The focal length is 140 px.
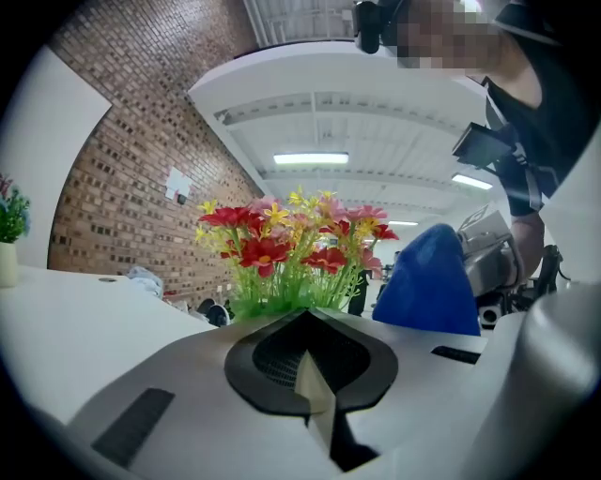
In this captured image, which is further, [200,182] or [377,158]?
[377,158]

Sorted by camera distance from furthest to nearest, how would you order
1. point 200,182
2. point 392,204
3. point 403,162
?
1. point 392,204
2. point 403,162
3. point 200,182

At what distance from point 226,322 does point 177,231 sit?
40.86 inches

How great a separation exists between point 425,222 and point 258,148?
18.409ft

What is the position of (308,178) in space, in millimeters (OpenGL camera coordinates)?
(65, 1373, -3032)

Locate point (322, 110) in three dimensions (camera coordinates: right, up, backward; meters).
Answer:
(0.214, 1.642, -1.419)

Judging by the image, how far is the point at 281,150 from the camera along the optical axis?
7.895 feet

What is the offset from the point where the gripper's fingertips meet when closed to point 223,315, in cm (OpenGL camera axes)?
(-82.0, -69.5, -108.0)

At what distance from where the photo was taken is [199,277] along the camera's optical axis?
146.9 centimetres

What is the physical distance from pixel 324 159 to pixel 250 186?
4.893 ft

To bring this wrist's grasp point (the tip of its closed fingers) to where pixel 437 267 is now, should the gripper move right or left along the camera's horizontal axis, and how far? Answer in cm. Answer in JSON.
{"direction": "right", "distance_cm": 6.9}

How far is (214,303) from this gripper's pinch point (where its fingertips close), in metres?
1.738

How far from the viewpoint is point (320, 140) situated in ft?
7.017

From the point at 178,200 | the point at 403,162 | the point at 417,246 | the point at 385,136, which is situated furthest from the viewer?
the point at 403,162

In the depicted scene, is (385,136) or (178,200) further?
(385,136)

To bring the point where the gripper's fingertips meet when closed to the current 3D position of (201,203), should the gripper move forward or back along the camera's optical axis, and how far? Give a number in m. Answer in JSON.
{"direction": "forward", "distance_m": 1.350}

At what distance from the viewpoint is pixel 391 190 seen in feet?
10.885

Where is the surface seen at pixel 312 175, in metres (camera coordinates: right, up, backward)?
(0.150, 1.440, -3.027)

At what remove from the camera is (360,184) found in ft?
10.602

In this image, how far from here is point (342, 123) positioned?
5.824ft

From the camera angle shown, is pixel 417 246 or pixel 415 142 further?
pixel 415 142

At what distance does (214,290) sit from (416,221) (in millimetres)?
5857

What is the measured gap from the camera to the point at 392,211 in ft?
12.864

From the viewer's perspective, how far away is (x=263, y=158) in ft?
8.680

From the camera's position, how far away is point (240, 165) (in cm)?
218.4

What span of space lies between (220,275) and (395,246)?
4864 millimetres

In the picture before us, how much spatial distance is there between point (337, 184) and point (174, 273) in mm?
3530
